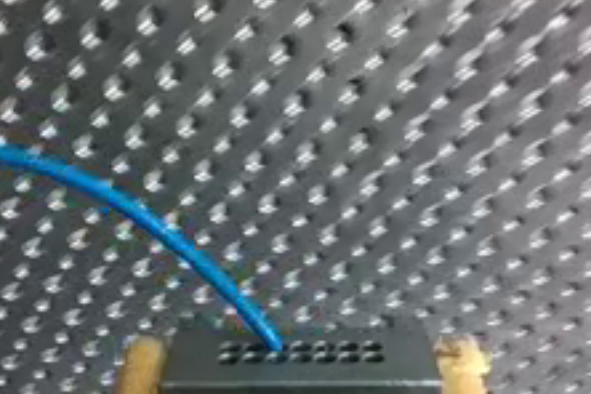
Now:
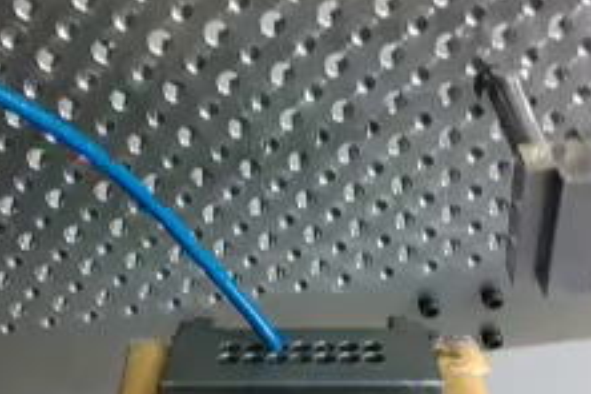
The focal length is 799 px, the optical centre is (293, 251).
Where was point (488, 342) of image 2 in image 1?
out of view
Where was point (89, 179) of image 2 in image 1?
hidden
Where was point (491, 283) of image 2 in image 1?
out of view
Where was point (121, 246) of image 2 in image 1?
out of view
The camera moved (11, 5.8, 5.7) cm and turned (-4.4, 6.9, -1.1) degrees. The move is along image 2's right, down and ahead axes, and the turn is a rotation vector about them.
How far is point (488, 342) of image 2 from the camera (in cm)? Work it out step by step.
In image 1: out of view, so can't triangulate
Depth by eye ≈ 39.5 cm
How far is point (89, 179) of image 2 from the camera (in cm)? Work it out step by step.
In image 1: hidden, so can't triangulate
Depth by eye ≈ 32.1 cm
